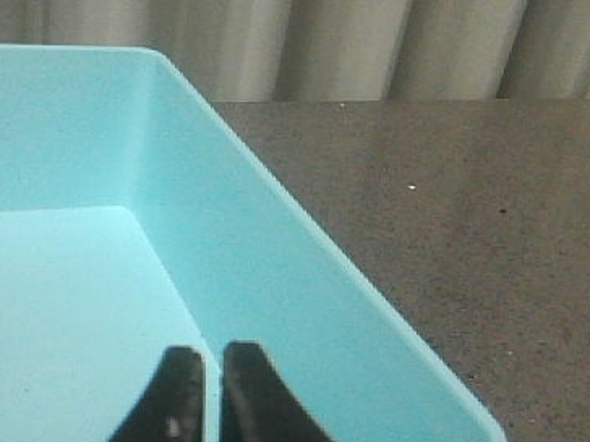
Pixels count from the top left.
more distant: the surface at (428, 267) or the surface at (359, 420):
The surface at (428, 267)
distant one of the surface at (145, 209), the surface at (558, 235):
The surface at (558, 235)
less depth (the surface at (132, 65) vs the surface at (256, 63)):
The surface at (132, 65)
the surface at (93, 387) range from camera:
0.341 m
